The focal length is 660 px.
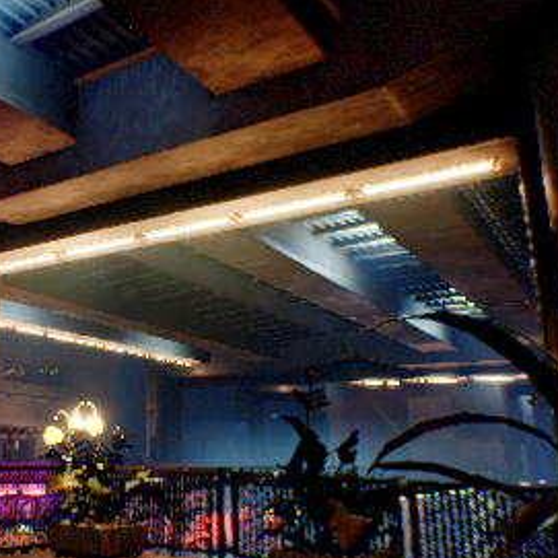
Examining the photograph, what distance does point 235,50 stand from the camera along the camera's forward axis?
34.3 ft

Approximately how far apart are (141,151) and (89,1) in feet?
9.22

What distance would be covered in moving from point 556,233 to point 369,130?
348 cm

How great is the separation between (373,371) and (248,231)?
87.3 ft

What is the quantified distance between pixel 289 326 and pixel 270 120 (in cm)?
3258

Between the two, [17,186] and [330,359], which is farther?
[330,359]

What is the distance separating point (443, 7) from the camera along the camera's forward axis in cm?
1010

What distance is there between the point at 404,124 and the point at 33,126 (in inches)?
272

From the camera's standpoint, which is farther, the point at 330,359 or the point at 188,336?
the point at 330,359

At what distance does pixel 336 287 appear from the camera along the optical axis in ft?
85.7

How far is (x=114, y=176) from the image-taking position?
12.9 m

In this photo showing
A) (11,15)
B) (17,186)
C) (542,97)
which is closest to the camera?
(542,97)

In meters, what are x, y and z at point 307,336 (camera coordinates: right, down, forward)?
(1.56, 3.83, 46.32)

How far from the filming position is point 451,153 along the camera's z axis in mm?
11264

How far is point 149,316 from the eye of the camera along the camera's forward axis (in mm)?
33081

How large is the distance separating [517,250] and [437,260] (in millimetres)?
4225

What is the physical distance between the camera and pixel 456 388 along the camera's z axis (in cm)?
5076

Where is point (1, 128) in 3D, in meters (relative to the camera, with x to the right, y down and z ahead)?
(-5.58, -3.04, 12.32)

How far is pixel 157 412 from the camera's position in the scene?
49768mm

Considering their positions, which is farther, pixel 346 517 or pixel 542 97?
pixel 542 97

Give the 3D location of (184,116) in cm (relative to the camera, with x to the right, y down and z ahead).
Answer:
(-178, -299, 1187)

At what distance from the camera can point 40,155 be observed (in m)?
13.6

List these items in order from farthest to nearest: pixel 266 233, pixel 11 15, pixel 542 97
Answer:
1. pixel 266 233
2. pixel 11 15
3. pixel 542 97
